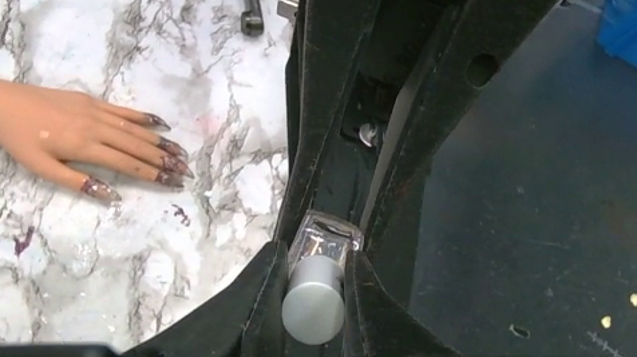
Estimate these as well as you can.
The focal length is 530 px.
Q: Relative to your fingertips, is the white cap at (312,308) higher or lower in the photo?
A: lower
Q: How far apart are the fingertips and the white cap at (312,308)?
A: around 1.1 inches
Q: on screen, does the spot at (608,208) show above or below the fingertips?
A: above
